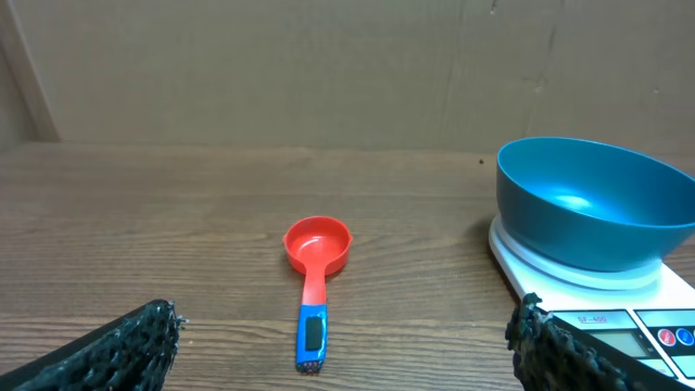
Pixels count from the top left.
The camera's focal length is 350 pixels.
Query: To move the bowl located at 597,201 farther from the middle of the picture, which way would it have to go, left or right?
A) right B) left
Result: A
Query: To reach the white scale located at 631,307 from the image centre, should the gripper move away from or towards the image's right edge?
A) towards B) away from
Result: A
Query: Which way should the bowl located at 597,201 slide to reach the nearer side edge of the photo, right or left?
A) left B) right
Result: B
